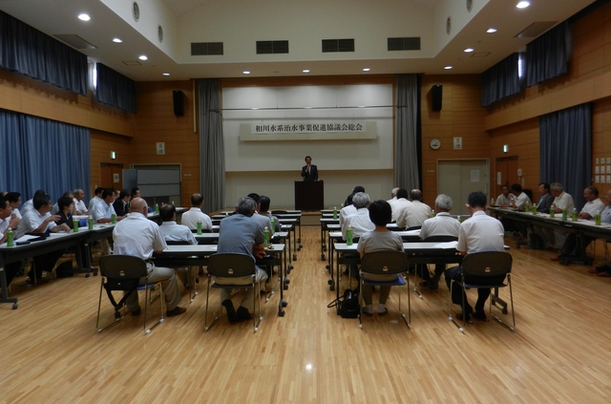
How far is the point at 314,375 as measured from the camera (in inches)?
133

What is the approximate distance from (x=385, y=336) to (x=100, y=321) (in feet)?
10.2

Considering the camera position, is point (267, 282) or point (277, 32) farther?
point (277, 32)

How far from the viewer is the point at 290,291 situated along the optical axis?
5867 millimetres

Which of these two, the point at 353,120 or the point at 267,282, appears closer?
the point at 267,282

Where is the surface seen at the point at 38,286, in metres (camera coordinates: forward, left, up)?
(6.37, 3.97, -1.25)

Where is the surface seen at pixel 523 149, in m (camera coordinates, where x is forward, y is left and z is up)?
(11.59, -5.90, 1.42)

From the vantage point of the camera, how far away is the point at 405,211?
6668 mm

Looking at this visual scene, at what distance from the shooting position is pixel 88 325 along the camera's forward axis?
15.2 ft

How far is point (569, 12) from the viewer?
27.9 ft

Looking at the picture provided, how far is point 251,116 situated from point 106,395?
449 inches

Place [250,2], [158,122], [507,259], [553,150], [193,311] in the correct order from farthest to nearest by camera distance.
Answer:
[158,122], [250,2], [553,150], [193,311], [507,259]

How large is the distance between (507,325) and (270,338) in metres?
2.41

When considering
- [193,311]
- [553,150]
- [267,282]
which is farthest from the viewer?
[553,150]

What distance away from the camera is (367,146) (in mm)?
13672

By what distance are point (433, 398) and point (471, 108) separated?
40.5 feet

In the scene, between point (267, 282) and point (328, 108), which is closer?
point (267, 282)

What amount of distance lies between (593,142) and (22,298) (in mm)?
10340

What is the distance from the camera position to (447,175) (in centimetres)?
1387

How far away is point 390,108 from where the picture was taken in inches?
536

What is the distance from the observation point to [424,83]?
1361 cm

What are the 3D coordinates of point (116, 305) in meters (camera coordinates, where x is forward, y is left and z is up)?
(4.61, 2.03, -1.11)

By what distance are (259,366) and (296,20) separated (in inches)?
405
